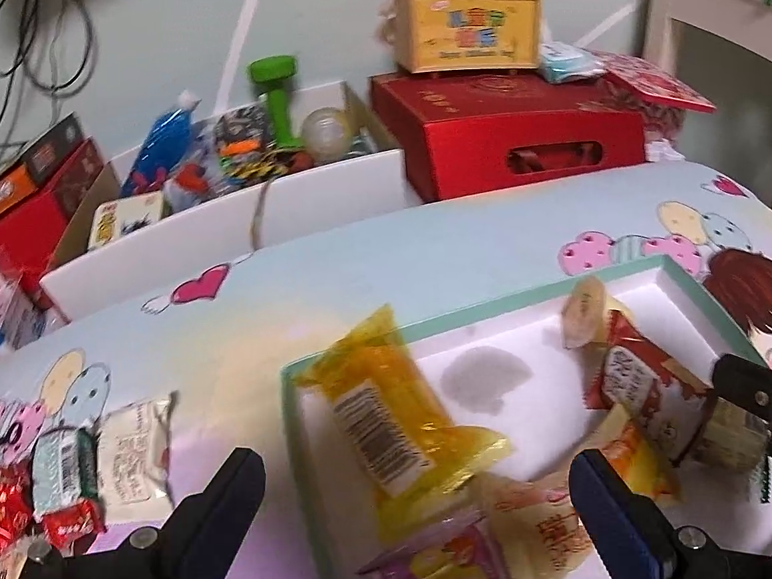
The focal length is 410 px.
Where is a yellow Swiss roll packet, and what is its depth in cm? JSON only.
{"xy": [417, 456], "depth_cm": 17.4}
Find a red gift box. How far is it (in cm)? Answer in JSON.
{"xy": [469, 134], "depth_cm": 40.7}
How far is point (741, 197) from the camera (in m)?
0.361
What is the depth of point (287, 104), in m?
0.520
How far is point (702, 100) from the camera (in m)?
0.472
